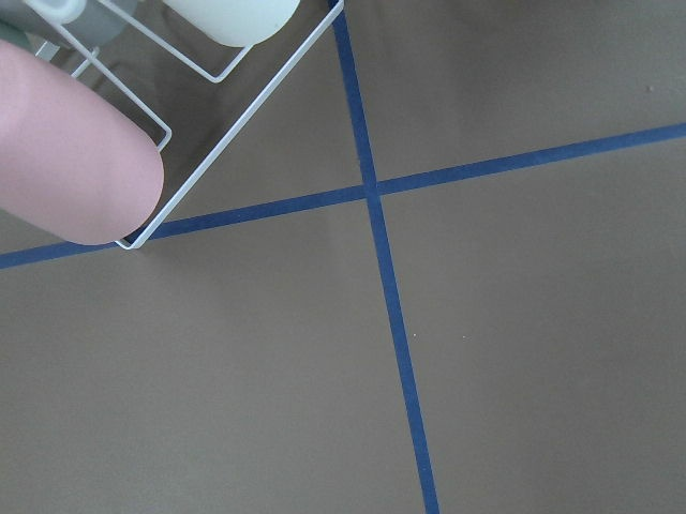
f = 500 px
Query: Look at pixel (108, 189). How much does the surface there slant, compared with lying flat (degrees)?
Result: 72
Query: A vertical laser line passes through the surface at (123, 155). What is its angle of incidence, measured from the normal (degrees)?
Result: 78
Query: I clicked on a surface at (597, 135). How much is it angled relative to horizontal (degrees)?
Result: 0
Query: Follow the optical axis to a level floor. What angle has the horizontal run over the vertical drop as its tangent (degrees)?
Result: 3
